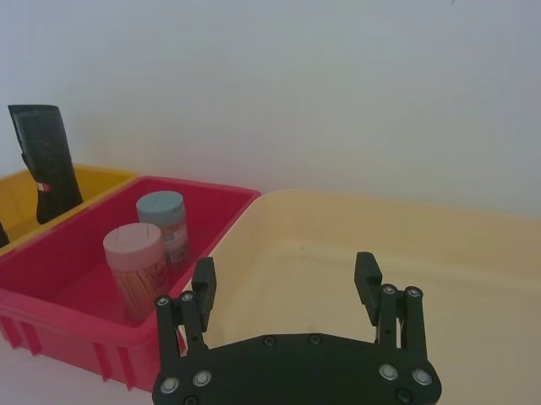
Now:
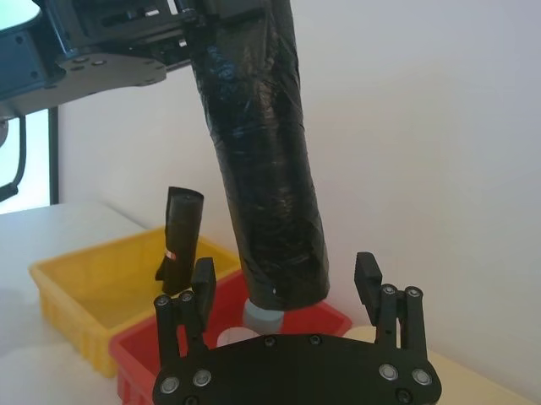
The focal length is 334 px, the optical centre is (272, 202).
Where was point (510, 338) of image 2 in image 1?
[405, 158]
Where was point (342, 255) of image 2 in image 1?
[236, 133]
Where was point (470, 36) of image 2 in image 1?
out of view
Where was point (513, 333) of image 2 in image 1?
[407, 152]
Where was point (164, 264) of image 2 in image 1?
[40, 200]
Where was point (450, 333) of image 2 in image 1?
[355, 175]
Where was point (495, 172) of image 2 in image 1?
out of view
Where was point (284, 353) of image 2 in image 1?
on the gripper
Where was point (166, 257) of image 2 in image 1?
[39, 192]
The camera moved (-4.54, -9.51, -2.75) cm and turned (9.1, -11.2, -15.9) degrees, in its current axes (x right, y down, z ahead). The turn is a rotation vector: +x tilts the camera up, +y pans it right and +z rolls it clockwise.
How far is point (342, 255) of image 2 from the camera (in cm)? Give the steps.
Match in image 1: (236, 133)
Lens distortion: small
With the camera's turn undone = (236, 133) rotated by (-9.1, 11.2, 15.9) degrees = (314, 188)
Shift in y = 188 − 255 = -67 px
Pixels from centre = 188 − 202 = -14 px
Depth = (focal length × move down − pixels from centre × move ahead) ÷ shift = (334 × (-9.51) − (-14) × (-2.75)) ÷ (-67) = (-3176.34 − 38.5) ÷ (-67) = -3214.84 ÷ (-67) = 48.0 cm
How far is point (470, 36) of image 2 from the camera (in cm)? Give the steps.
Match in image 1: out of view, so can't triangulate
Estimated depth ≈ 33.1 cm
